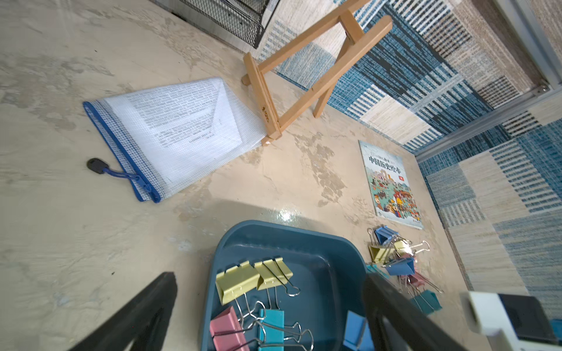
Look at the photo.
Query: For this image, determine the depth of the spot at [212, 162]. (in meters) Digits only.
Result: 0.321
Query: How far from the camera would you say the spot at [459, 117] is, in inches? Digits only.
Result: 27.0
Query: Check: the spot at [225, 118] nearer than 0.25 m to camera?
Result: Nope.
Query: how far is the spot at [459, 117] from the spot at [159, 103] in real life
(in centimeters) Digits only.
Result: 92.0
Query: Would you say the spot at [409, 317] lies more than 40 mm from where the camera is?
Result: Yep.
